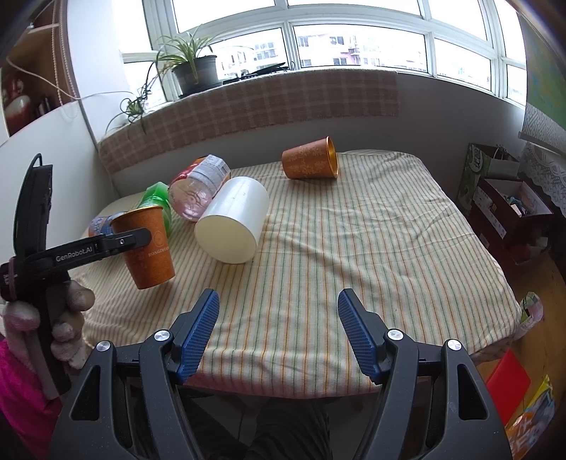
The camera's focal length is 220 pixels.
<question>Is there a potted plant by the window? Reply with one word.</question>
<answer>Yes</answer>
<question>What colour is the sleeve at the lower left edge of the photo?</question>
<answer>The sleeve is bright pink.</answer>
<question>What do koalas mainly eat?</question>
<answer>Koalas mainly eat eucalyptus leaves.</answer>
<question>How far back is the checked cloth at (265, 106) relative to the white cup at (232, 219), as seen by the camera? Reply in plain English.</question>
<answer>The camera's distance to the checked cloth at (265, 106) is greater than its distance to the white cup at (232, 219) by 253 mm.</answer>
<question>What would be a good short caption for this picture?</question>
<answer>Gripper over cups on a striped cloth</answer>
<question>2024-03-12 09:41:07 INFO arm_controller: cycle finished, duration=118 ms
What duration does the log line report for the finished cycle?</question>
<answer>The log line reports a duration of 118 ms.</answer>
